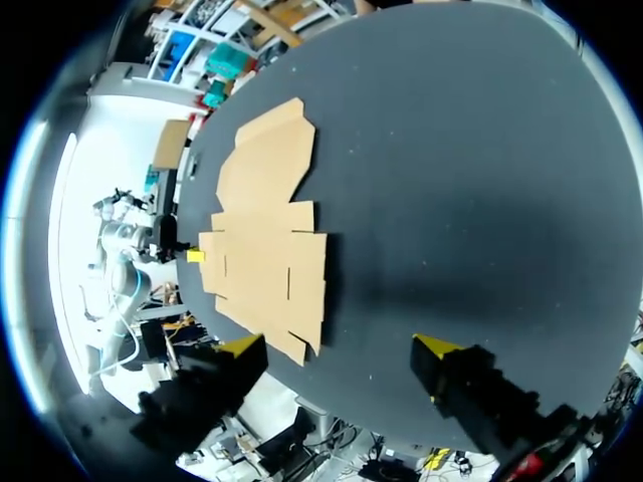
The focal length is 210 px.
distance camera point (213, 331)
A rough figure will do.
471 mm
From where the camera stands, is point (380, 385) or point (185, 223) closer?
Point (380, 385)
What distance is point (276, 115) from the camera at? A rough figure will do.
293 mm
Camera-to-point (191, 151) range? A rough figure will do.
625 mm
